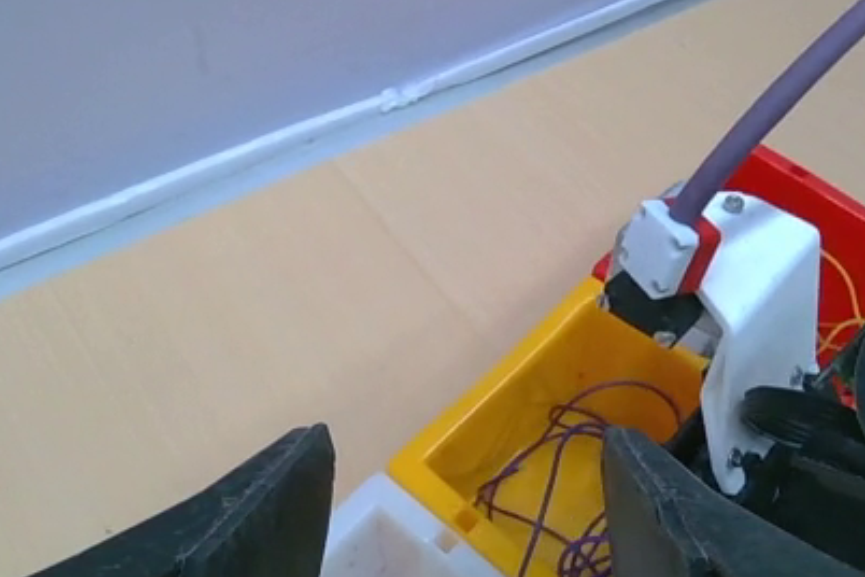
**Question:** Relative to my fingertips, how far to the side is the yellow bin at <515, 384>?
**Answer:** 0.5 inches to the right

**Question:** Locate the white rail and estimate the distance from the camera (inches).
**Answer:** <452, 76>, 20.9 inches

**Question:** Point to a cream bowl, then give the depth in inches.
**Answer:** not in this picture

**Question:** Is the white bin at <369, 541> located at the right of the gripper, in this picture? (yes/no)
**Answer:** no

